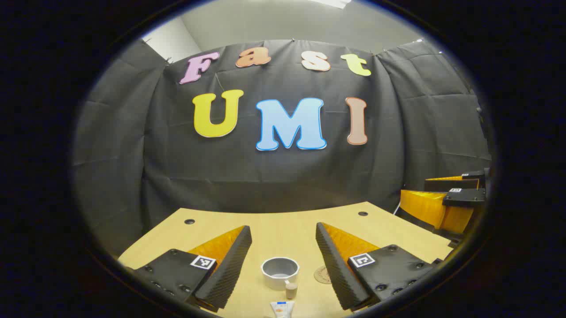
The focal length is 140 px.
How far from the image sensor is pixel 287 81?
2.058ft

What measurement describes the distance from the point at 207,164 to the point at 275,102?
1.633 feet

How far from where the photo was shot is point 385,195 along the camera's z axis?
25.72 inches

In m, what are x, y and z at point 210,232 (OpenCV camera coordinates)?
(-0.291, 0.322, 0.450)

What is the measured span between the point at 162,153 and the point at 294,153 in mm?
794

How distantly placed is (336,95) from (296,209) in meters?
0.722

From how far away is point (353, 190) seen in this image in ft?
2.306

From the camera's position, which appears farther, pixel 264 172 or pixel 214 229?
pixel 264 172

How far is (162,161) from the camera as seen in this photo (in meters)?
0.634

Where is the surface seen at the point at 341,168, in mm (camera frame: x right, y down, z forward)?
(306, 35, 695)

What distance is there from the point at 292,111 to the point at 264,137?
0.648ft

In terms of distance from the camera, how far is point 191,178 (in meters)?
0.654

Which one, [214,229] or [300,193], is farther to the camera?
[300,193]

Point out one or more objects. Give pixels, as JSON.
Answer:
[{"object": "worktop", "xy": [283, 229]}, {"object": "cup", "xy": [280, 272]}, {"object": "coaster", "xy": [322, 274]}, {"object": "toothpaste tube", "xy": [280, 309]}]

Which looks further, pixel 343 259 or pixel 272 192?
pixel 272 192

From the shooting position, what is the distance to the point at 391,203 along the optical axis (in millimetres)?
643

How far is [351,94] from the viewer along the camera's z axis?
0.648 metres

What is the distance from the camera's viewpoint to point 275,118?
64.6 centimetres
